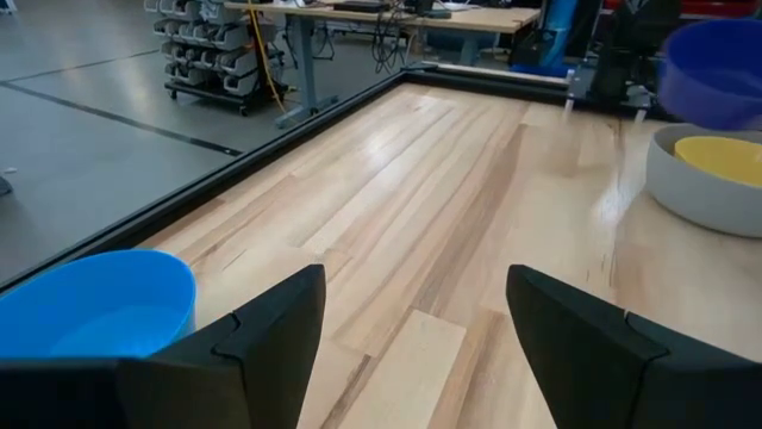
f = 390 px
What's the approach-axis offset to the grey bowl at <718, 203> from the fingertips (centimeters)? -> 23.7 cm or so.
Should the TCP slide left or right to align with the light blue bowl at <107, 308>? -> Left!
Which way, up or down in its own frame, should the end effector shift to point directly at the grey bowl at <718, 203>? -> Go down.
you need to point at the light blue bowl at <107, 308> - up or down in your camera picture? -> That's a move down.
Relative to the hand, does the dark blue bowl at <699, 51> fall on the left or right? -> Looks like right.
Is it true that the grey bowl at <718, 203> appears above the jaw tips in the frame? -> Yes.
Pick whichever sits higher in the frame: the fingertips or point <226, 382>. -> The fingertips are higher in the frame.
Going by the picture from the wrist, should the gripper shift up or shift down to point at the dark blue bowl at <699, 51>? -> That's a move up.
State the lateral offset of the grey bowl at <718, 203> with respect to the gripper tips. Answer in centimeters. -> Something like 29.5 cm right.
